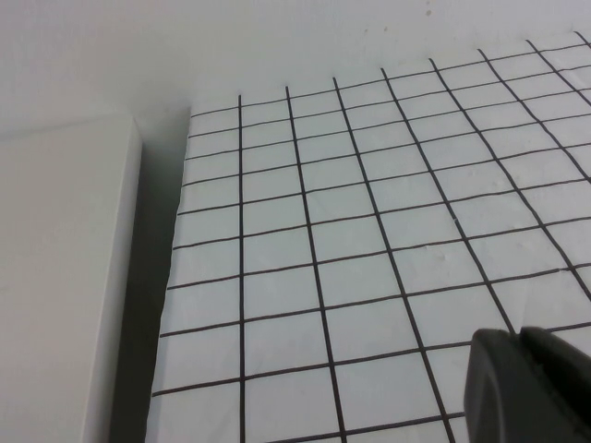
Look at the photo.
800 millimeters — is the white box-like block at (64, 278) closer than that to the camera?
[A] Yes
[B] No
[A] Yes
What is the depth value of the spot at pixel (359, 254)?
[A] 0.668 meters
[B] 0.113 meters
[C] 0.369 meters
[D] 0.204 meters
[C] 0.369 meters
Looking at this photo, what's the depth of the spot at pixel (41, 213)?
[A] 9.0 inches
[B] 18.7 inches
[B] 18.7 inches
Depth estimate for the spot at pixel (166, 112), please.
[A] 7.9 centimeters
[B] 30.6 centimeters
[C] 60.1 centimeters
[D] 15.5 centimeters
[C] 60.1 centimeters
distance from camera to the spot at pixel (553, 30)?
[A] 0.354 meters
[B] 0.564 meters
[B] 0.564 meters
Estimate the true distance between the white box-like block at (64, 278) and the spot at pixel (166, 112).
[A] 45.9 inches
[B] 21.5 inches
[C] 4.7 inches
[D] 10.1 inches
[D] 10.1 inches
